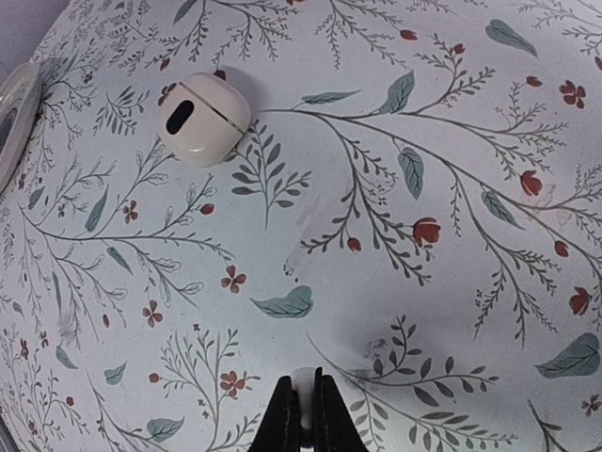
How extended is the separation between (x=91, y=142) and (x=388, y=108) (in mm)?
210

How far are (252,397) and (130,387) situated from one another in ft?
0.27

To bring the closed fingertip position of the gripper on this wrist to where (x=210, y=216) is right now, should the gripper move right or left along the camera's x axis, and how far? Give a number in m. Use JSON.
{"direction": "left", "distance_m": 0.047}

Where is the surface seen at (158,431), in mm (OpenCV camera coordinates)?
(-80, 116, 141)

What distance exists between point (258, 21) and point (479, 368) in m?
0.22

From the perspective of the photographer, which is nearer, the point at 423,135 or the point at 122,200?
the point at 423,135

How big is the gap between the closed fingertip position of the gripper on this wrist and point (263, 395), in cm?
4.8

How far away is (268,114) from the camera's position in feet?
0.52

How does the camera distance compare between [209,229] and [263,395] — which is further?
[209,229]

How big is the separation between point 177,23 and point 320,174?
0.590 feet

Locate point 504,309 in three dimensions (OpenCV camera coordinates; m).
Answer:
(0.081, 0.034, 0.108)

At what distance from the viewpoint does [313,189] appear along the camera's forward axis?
142 millimetres

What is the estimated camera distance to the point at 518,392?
98mm

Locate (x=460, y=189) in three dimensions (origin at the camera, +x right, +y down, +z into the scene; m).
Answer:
(0.066, -0.014, 0.122)

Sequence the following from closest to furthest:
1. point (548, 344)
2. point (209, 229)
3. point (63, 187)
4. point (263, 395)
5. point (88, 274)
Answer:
1. point (548, 344)
2. point (263, 395)
3. point (209, 229)
4. point (88, 274)
5. point (63, 187)

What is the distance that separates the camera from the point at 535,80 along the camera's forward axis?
11.9cm

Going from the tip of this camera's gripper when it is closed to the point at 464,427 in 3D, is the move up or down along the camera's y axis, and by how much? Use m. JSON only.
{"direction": "down", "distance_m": 0.031}

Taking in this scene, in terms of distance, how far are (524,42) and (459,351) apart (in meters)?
0.16

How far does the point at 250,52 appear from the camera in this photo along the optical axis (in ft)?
0.56

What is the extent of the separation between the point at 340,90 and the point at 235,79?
0.06 meters

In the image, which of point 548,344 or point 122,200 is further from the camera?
point 122,200

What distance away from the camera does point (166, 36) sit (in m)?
0.20

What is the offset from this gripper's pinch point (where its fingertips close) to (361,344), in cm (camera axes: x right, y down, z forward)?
(2.3, -0.4, 2.9)

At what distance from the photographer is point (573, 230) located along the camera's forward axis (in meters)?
0.10

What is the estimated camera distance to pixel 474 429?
0.10 meters

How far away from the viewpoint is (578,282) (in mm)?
99

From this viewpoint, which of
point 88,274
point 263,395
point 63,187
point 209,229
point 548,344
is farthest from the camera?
point 63,187
